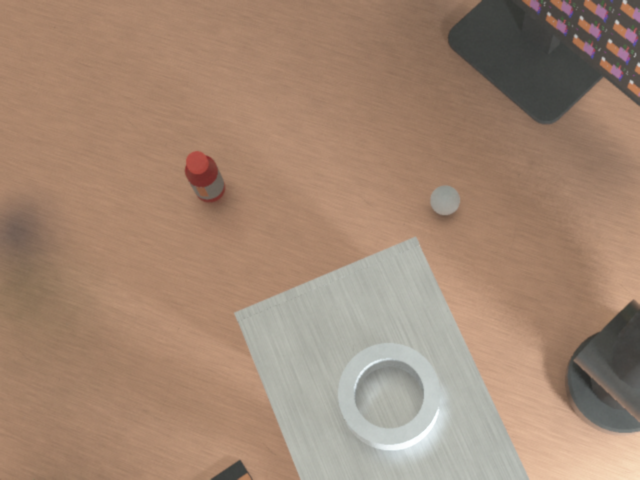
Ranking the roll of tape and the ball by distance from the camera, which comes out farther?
The ball.
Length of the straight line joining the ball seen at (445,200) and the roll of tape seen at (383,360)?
41 centimeters.
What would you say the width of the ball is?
4 centimeters.
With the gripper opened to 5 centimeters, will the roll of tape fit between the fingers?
Nope.
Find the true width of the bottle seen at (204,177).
4 centimeters.
